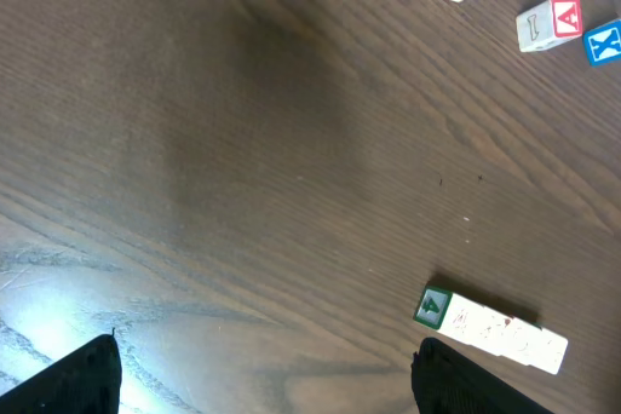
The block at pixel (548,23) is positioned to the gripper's right.
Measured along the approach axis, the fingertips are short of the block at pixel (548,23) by 0.262 meters.
